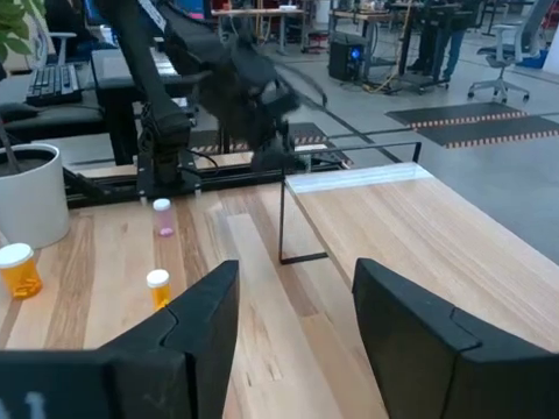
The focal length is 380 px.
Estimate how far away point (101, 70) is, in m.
1.046
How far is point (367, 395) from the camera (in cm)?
39.6
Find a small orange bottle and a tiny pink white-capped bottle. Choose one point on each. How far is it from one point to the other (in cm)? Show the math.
Small orange bottle: at (13, 261), depth: about 48.8 cm
Tiny pink white-capped bottle: at (162, 205), depth: about 61.9 cm
Gap in the image plane: about 17.7 cm
Depth gap = 61.9 - 48.8 = 13.1 cm
Distance = sqrt(gap in the image plane^2 + depth gap^2) = sqrt(17.7^2 + 13.1^2) = 22.0 cm
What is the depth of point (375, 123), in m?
3.730
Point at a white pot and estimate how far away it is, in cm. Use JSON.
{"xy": [22, 198], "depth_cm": 55.5}
